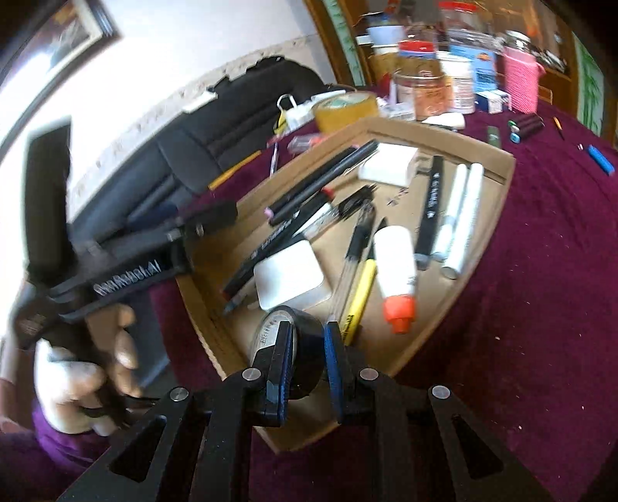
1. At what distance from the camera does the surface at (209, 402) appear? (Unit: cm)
6.7 centimeters
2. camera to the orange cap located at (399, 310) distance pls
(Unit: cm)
13.6 centimeters
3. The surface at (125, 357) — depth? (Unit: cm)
12.8 centimeters
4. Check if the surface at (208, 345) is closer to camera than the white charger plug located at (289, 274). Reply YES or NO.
YES
